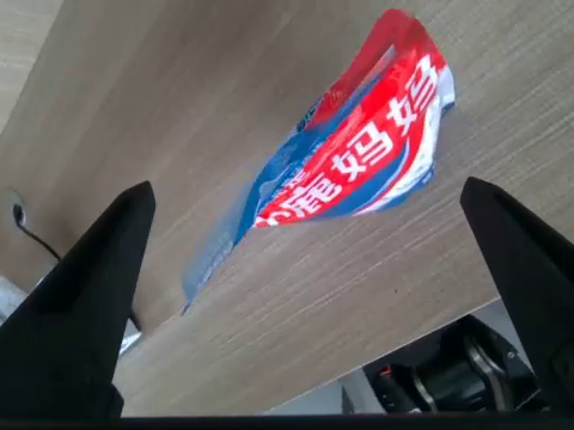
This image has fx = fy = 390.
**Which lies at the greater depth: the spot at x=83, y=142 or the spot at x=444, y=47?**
the spot at x=83, y=142

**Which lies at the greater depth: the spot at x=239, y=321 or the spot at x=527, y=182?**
the spot at x=239, y=321

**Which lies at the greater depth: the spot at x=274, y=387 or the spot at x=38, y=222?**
the spot at x=38, y=222

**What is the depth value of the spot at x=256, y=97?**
13.4 in

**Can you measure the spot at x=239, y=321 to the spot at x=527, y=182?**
10.6 in

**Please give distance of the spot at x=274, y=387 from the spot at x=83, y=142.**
13.8 in

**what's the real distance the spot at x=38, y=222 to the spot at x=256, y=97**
14.6 in

